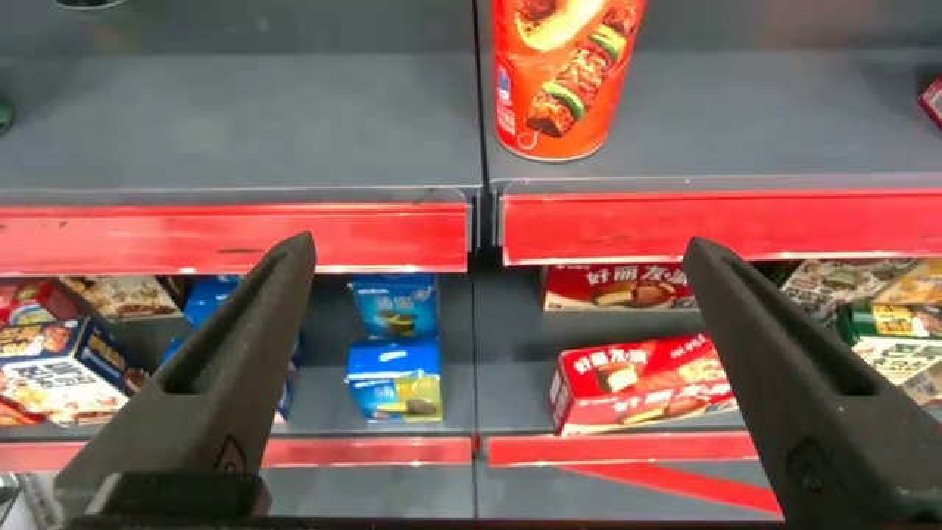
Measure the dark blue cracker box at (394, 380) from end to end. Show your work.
Real size ≈ 9.7 cm
Edges: (348, 383), (439, 379)
Apparent size = √((439 − 348)² + (383 − 379)²) = 91 px
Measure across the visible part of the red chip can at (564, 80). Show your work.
Real size ≈ 6.5 cm
Edges: (495, 80), (623, 80)
Apparent size = 623 − 495 = 128 px
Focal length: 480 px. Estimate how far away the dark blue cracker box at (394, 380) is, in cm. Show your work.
Depth = focal length × real size ÷ apparent size = 480 × 9.7 ÷ 91 = 51.2 cm
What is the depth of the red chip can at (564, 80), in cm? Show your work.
Depth = focal length × real size ÷ apparent size = 480 × 6.5 ÷ 128 = 24.4 cm
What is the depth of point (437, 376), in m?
0.509
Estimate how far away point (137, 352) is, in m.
0.639
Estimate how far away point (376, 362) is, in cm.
51.2
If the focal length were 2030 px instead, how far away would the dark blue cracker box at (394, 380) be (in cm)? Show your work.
Depth = focal length × real size ÷ apparent size = 2030 × 9.7 ÷ 91 = 216.4 cm
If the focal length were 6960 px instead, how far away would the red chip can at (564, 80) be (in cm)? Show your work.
Depth = focal length × real size ÷ apparent size = 6960 × 6.5 ÷ 128 = 353.4 cm
